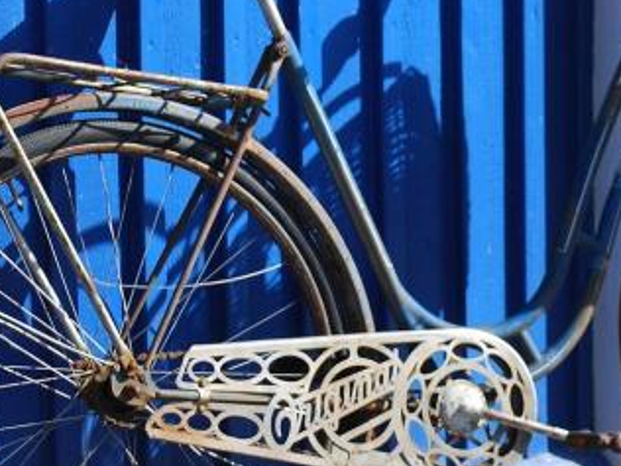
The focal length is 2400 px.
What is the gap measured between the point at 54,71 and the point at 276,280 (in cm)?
81

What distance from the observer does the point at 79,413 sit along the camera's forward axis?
4.60 meters

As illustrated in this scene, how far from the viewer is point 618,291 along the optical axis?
512 cm

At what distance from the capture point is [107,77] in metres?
4.25

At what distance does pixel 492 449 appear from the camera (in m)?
4.60

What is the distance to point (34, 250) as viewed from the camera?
453 cm

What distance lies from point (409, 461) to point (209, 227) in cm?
62

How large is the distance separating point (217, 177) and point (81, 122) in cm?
28

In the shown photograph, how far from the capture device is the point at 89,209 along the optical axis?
4.55 meters

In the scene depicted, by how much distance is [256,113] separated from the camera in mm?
4306

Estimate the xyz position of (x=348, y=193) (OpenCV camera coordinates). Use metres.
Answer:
(0.07, -0.07, 4.50)

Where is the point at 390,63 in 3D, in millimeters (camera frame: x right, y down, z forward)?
(161, -342, 4854)

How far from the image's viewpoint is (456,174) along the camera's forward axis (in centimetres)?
496

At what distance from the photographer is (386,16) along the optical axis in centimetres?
484

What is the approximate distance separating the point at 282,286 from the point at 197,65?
0.49 metres

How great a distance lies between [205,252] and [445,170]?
1.90 feet

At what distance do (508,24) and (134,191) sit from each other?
922mm

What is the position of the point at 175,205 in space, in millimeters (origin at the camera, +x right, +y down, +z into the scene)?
(-259, -53, 4645)
